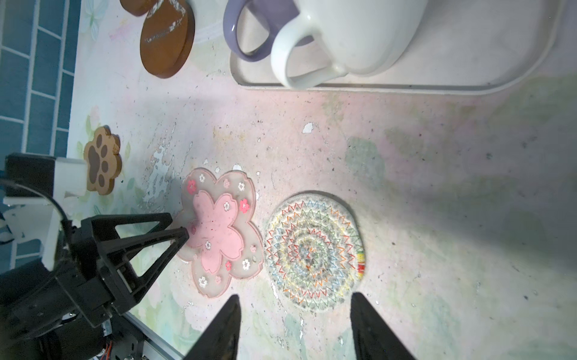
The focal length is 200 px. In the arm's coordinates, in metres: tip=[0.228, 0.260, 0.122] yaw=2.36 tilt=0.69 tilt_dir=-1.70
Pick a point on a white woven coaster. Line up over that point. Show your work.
White woven coaster: at (312, 249)
Where the gripper would land: (341, 253)
Offset right in the picture: about -0.028 m
Offset up in the picture: about 0.001 m
Picture right, in the arm's axes = (cos(yaw), sin(yaw)) = (cos(2.36), sin(2.36)) = (-0.710, 0.704)
Picture up, in the arm's axes = (-sin(yaw), cos(yaw)) = (-0.704, -0.710)
Move = offset right * picture right + offset up * picture up = -0.028 * (-0.710, 0.704) + 0.001 * (-0.704, -0.710) = (0.019, -0.020) m
Target = tip + move = (0.228, 0.260) + (0.019, -0.020) = (0.247, 0.240) m
Length of the move = sqrt(0.019^2 + (-0.020)^2) = 0.028 m
Lined up before the move (within 0.02 m)? 0.028 >= 0.02, so no
